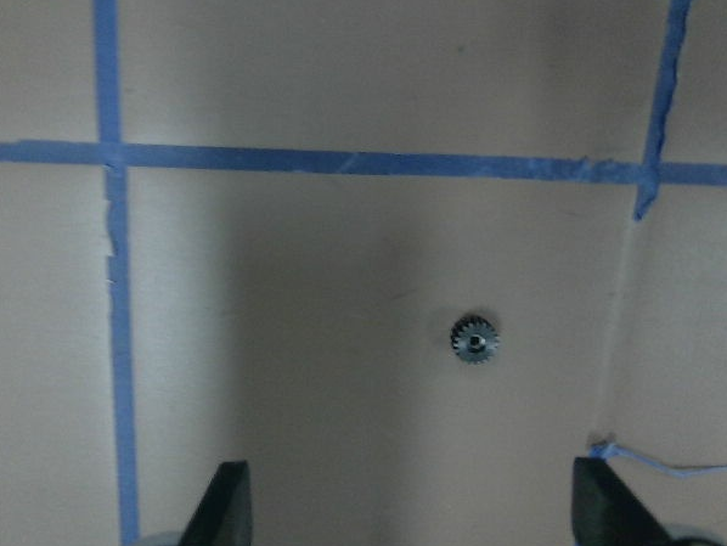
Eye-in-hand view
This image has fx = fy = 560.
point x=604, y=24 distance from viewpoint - 23 centimetres
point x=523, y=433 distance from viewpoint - 27 centimetres
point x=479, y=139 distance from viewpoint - 24 centimetres
